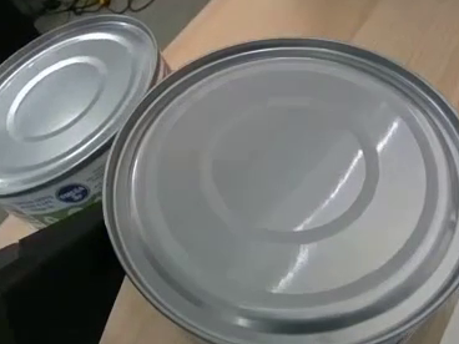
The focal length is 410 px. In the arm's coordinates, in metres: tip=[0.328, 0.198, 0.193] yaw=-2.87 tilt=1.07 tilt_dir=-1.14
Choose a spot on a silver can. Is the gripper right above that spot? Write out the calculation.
Silver can: at (296, 198)
Where the gripper would land: (289, 209)
Gap right in the image: about 0.006 m
Gap up in the image: about -0.010 m (measured parallel to the ground, though from here the point appears above the landing spot)
Image right, in the arm's axes = (cos(yaw), sin(yaw)) = (cos(-2.87), sin(-2.87)) = (-0.963, -0.268)
Image up, in the arm's axes = (-sin(yaw), cos(yaw)) = (0.268, -0.963)
Move = gap right * image right + gap up * image up = 0.006 * (-0.963, -0.268) + (-0.010) * (0.268, -0.963) = (-0.008, 0.008) m
Target = tip + move = (0.328, 0.198) + (-0.008, 0.008) = (0.320, 0.206) m
Distance to move = sqrt((-0.008)^2 + 0.008^2) = 0.011 m
Lined up (within 0.02 m)? 0.011 < 0.02, so yes
